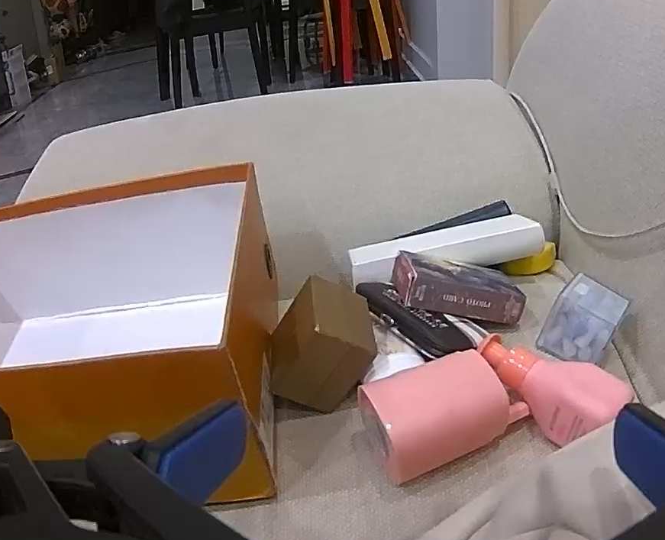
From where the camera stands, is pixel column 191, row 195 or pixel column 520, row 134 closer?

Pixel column 191, row 195 is closer to the camera.

How far back from the lens is pixel column 460, row 179?

Looks like 52.4 centimeters.

How big is the depth gap between pixel column 20, row 34 and pixel column 437, row 269?

302.4 centimeters more distance.

Based on this photo, what's the distance between pixel column 437, row 269 and pixel column 583, row 232?

roughly 14.0 centimeters

Please identify which of pixel column 583, row 232 and pixel column 189, row 454 is nearest the camera.

Pixel column 189, row 454 is nearer the lens.

how far away is pixel column 520, row 134 from pixel column 460, row 179

roughly 9.0 centimeters

Compute the norm of the vector from pixel column 191, row 195 to pixel column 20, row 34.

About 405.1 centimeters, straight-line.

